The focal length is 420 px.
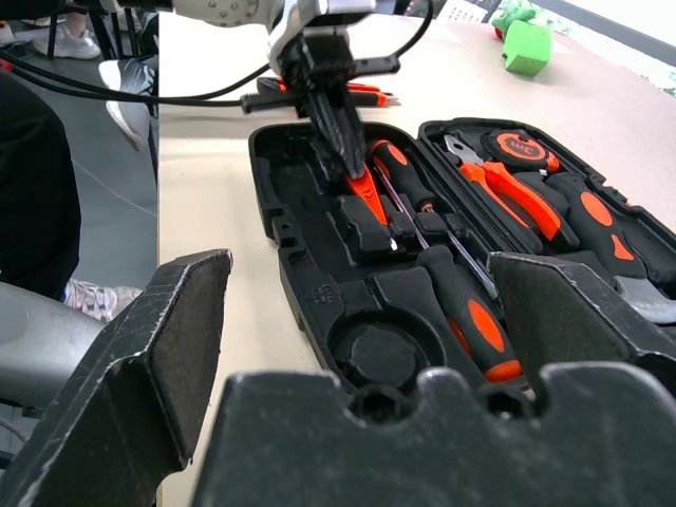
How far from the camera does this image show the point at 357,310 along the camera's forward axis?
0.231 m

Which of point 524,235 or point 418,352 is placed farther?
point 524,235

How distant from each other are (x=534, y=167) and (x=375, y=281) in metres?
0.210

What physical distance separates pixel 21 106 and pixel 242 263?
1.633 ft

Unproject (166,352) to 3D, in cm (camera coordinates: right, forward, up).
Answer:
(-2.5, 6.2, -1.5)

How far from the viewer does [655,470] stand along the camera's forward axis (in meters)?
0.039

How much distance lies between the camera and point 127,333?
6.0 cm

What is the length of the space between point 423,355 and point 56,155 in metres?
0.622

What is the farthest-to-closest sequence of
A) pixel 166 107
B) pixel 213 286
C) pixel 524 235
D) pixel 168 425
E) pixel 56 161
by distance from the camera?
pixel 56 161 > pixel 166 107 > pixel 524 235 > pixel 213 286 > pixel 168 425

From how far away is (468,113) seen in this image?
47.5 cm

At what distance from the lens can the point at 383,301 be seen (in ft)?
0.768

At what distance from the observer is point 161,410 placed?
2.42 inches

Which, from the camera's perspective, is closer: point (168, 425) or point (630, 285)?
point (168, 425)

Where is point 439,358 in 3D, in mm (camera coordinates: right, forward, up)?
(55, 216, -55)

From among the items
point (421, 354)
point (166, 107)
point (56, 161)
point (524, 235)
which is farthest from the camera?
point (56, 161)

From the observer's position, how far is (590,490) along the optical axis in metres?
0.038

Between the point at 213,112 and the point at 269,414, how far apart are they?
378 mm

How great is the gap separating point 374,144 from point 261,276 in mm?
155

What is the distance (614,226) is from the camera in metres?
0.304

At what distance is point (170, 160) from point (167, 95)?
0.097m

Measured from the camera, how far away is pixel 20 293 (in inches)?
14.33

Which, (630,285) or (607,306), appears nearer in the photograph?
(607,306)

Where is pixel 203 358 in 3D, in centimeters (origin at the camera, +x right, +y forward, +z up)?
(-2.4, 7.7, -2.0)
